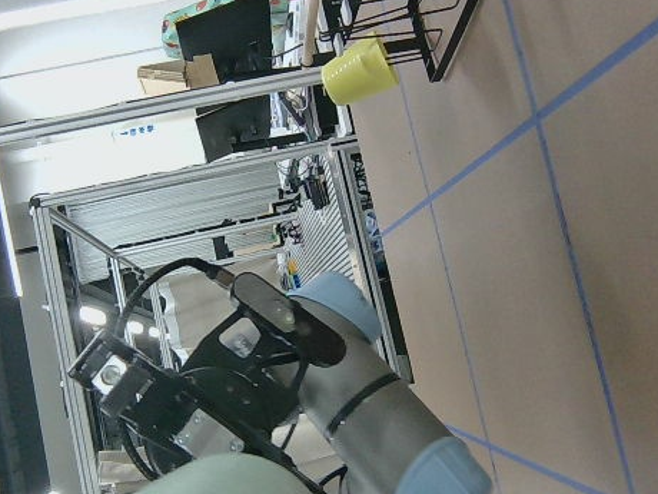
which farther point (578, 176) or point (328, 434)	Point (578, 176)
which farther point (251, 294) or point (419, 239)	Point (419, 239)
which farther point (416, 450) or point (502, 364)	Point (502, 364)
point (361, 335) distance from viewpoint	49.3 centimetres
